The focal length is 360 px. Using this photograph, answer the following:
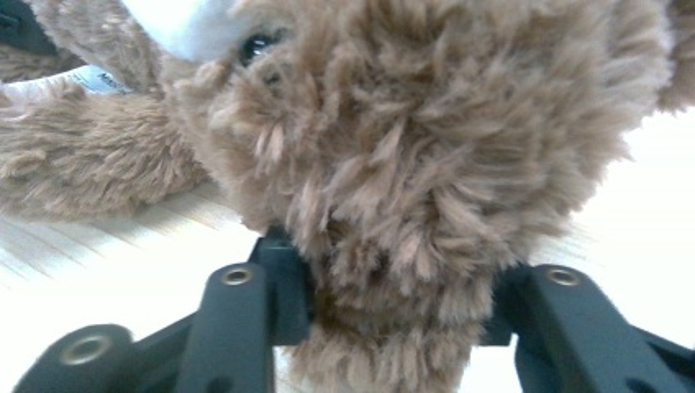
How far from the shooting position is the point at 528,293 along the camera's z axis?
2.63 inches

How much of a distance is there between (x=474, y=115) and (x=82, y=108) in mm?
131

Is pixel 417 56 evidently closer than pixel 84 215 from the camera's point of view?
Yes

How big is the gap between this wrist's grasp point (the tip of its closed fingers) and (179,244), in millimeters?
82

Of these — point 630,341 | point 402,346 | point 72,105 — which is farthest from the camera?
point 72,105

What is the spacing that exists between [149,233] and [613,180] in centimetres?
18.2

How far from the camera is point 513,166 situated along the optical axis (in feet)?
0.208

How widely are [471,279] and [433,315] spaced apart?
11 millimetres

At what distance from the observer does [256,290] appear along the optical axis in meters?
0.062

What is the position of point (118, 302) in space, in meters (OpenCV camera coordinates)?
(-0.083, 0.039, 0.129)

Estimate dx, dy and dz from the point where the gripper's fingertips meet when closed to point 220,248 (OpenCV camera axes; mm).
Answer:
(-55, 12, 17)

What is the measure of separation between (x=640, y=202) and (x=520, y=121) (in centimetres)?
10.6

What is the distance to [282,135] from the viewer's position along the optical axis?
6.6cm

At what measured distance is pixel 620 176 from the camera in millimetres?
138

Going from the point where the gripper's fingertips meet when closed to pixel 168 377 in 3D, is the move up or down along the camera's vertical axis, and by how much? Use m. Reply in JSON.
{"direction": "down", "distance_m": 0.022}

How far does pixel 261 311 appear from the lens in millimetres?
58

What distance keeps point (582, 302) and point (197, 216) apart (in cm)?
13.1

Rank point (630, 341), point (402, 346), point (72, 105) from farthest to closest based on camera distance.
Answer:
point (72, 105), point (402, 346), point (630, 341)

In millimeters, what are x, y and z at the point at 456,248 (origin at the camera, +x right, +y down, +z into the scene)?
(20, 10, 66)

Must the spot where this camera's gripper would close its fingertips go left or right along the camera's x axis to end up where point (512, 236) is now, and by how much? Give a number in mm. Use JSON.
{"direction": "right", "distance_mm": 23}

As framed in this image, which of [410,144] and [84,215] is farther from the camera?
[84,215]

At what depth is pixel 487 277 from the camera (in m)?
0.069

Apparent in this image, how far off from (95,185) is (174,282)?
4.4 centimetres

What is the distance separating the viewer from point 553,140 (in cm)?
6.3

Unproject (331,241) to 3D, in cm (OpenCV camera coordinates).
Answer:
(-0.3, 0.9, 7.0)

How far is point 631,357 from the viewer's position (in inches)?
1.96

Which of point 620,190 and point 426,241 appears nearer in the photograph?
point 426,241
